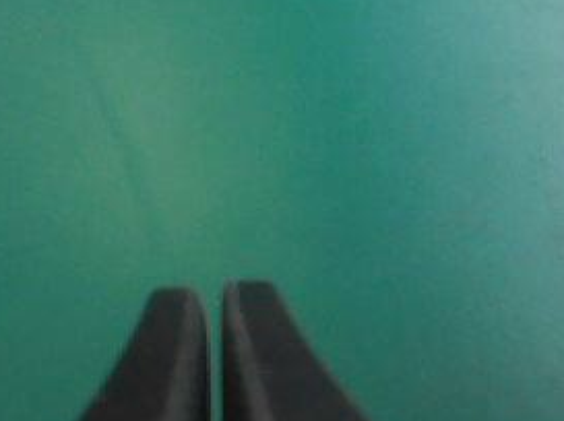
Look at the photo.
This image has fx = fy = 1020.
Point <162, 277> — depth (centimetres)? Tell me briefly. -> The camera depth at point <162, 277> is 42.2 cm.
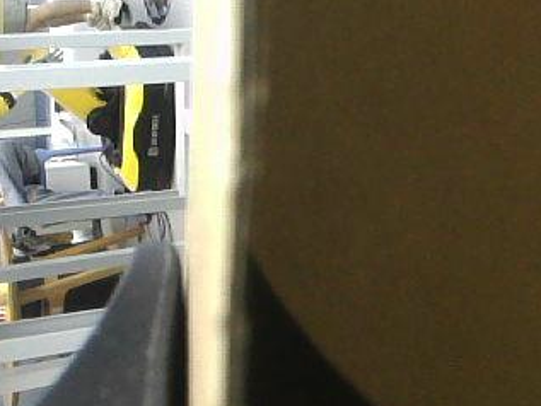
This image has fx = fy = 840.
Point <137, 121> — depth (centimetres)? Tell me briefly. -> The camera depth at point <137, 121> is 331.6 cm.
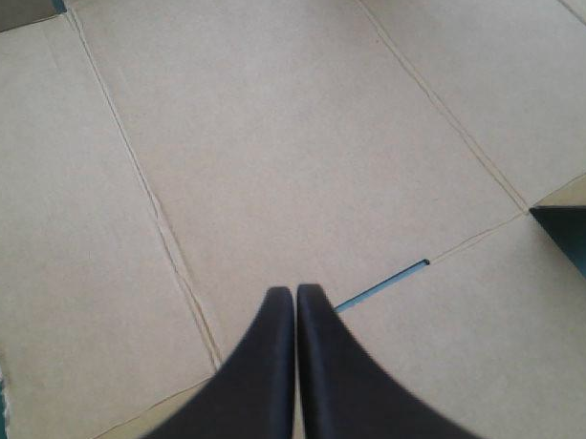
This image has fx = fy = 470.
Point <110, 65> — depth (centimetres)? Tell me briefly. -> The camera depth at point <110, 65> is 33.4 cm.
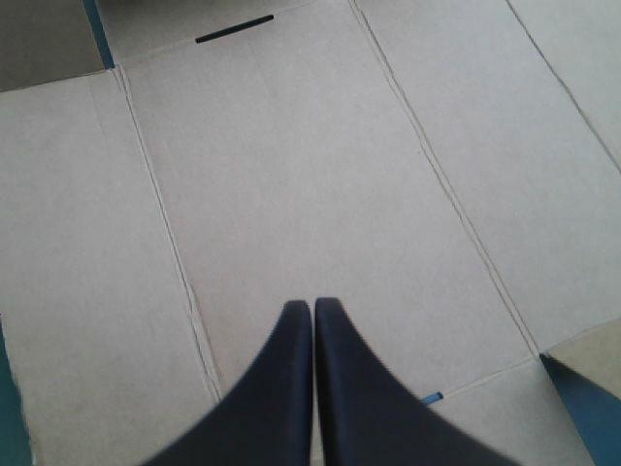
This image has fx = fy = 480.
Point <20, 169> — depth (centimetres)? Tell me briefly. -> The camera depth at point <20, 169> is 33.0 cm.
